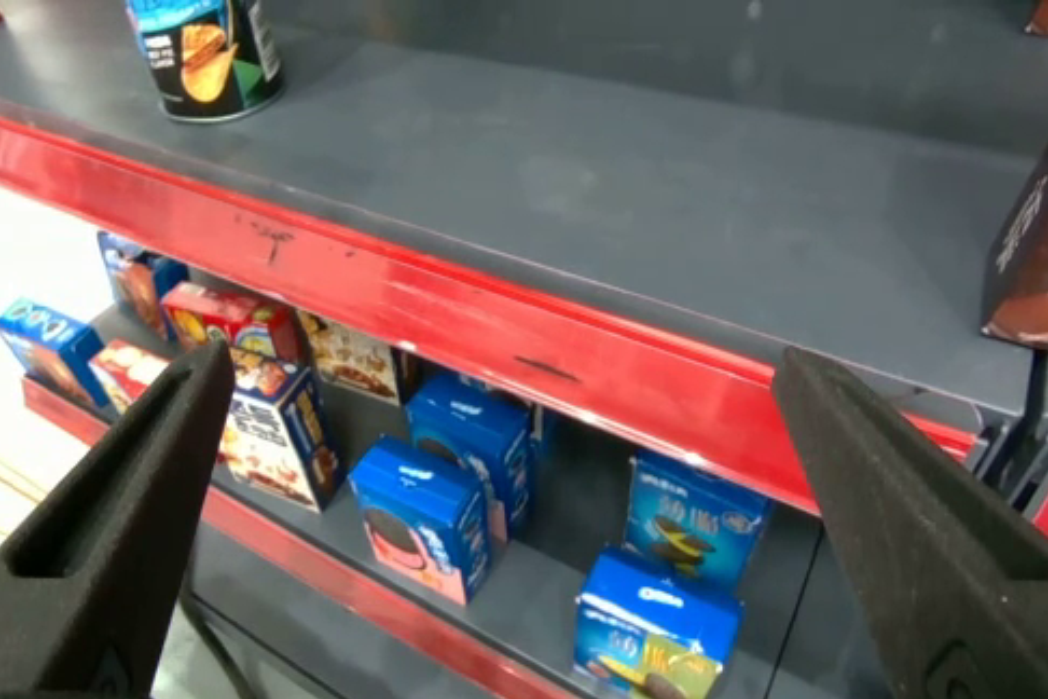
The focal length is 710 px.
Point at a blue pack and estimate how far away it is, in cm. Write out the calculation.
Pixel: (656, 622)
Edge pixels: (578, 596), (721, 667)
Size in the image = √((721 - 578)² + (667 - 596)²) = 160 px
Physical size ≈ 9.5 cm
Depth = focal length × physical size / size in the image = 710 × 9.5 / 160 = 42.2 cm
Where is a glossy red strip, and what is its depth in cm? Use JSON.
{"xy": [371, 600], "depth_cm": 62.8}
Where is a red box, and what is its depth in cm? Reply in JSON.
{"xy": [253, 320], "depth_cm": 70.0}
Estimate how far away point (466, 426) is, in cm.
55.3
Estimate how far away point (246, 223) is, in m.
0.317
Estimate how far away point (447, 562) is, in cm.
55.1
